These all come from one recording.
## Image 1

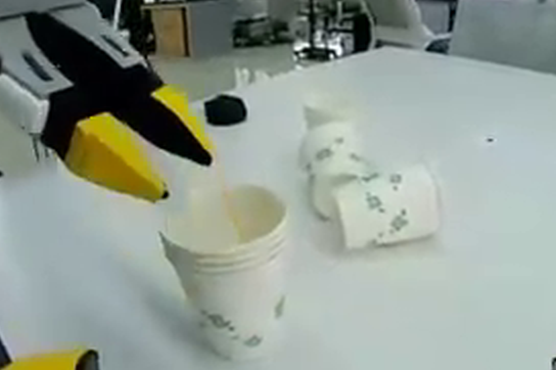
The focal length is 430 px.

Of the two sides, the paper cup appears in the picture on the right.
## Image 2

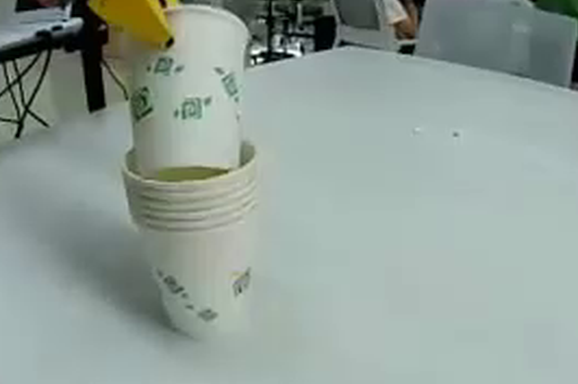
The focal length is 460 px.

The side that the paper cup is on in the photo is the left.
